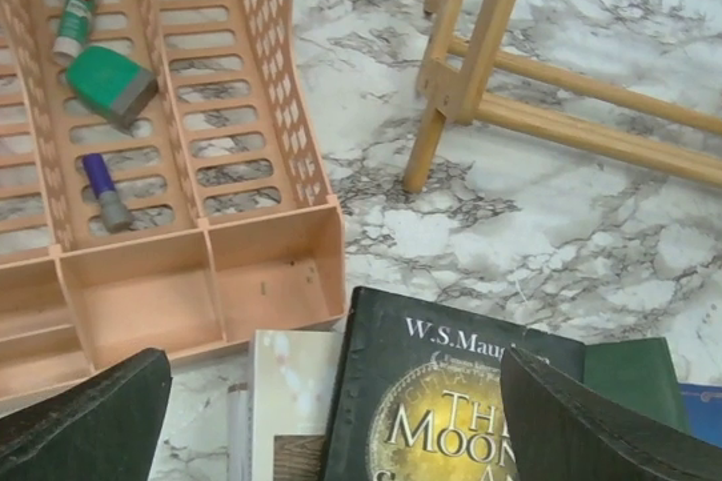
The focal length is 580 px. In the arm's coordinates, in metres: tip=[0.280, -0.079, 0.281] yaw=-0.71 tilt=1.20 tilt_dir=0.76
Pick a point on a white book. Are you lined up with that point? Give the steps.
White book: at (279, 408)
Going straight down, the gripper lands at: (260, 423)
Error right in the picture: about 0.010 m
Error up in the picture: about 0.008 m
Picture right, in the arm's axes = (cos(yaw), sin(yaw)) = (cos(-0.71), sin(-0.71)) = (0.758, -0.652)
Picture up, in the arm's axes = (-sin(yaw), cos(yaw)) = (0.652, 0.758)
Move = error right * picture right + error up * picture up = 0.010 * (0.758, -0.652) + 0.008 * (0.652, 0.758) = (0.013, 0.000) m
Goal = tip + move = (0.280, -0.079) + (0.013, 0.000) = (0.293, -0.079) m
Length of the move = sqrt(0.013^2 + 0.000^2) = 0.013 m
Lined up (within 0.02 m)? 0.013 < 0.02, so yes
